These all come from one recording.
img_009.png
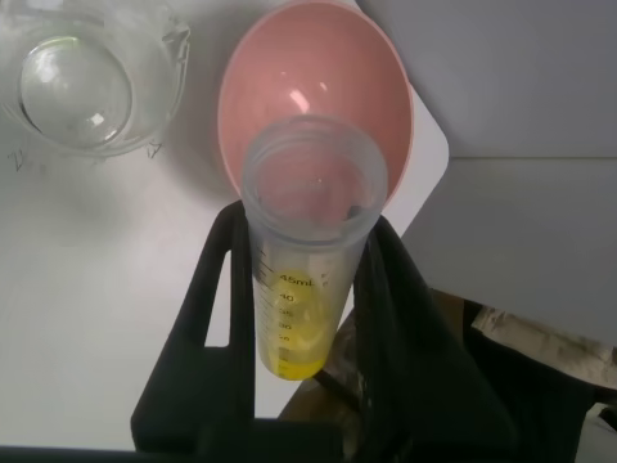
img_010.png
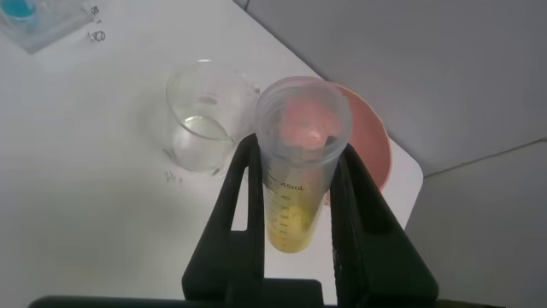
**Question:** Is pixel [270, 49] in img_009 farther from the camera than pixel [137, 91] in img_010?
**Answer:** No.

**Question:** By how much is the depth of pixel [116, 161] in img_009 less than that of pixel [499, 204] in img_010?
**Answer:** 14.7 cm.

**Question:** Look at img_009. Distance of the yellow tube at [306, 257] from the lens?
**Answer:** 10.2 cm.

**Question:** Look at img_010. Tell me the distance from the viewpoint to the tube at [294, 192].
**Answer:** 11.3 cm.

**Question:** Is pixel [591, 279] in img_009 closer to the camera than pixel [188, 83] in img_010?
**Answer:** No.

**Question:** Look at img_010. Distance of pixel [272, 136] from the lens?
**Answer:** 10.1 cm.

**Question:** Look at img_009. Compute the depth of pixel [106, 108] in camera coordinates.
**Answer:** 25.9 cm.

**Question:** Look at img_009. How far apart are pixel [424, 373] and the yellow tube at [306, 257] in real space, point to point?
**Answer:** 3.8 cm.

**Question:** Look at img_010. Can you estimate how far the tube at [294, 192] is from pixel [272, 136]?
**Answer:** 2.6 cm.

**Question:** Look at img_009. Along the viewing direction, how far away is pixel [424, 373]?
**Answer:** 7.7 cm.

